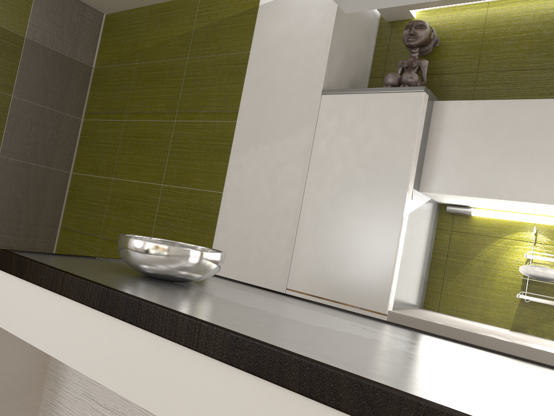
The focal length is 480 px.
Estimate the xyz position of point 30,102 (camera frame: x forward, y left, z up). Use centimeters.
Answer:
(334, 172, 73)

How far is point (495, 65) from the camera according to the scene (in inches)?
95.3

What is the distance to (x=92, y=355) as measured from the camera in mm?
1036

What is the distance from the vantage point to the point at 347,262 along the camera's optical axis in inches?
87.0

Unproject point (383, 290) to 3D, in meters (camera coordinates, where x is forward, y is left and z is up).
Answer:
(2.09, -0.46, -0.36)

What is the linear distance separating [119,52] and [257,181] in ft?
5.65

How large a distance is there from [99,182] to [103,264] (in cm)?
211

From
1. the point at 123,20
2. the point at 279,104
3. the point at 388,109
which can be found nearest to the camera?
the point at 388,109

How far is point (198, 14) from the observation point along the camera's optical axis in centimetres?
308

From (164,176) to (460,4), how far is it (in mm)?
1948

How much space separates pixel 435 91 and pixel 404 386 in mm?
2186

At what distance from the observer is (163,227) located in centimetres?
296

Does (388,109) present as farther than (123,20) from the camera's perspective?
No

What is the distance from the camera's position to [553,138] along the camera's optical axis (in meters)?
1.92

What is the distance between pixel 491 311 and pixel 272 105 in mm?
1512

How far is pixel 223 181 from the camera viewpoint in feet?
8.95

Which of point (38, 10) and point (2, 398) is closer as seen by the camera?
point (2, 398)

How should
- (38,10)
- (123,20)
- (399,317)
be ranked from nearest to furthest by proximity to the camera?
(399,317)
(38,10)
(123,20)

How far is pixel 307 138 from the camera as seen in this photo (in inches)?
96.3

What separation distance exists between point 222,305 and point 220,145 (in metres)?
1.79

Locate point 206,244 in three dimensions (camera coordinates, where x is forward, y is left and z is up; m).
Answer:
(2.73, 0.40, -0.20)

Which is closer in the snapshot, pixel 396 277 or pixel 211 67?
pixel 396 277

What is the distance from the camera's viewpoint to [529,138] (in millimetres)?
1969
